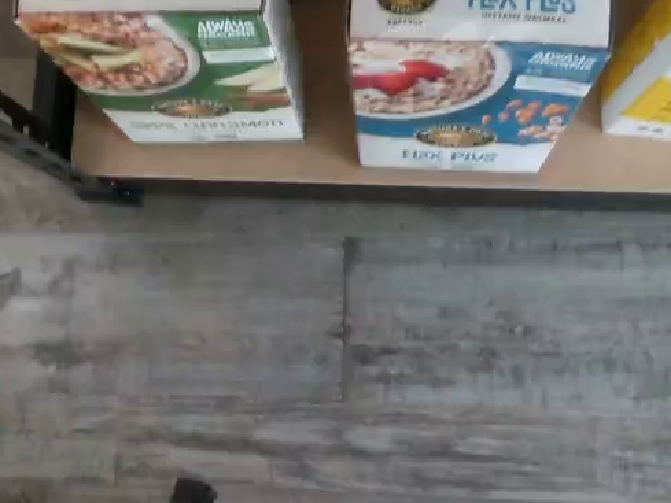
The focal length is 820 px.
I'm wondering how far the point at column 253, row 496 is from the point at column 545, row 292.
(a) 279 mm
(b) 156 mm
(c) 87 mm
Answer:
a
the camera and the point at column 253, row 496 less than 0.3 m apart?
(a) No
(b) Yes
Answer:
a
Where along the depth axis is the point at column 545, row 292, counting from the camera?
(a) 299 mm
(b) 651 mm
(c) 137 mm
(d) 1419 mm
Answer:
b
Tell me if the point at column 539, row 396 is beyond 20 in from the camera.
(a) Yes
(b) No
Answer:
a
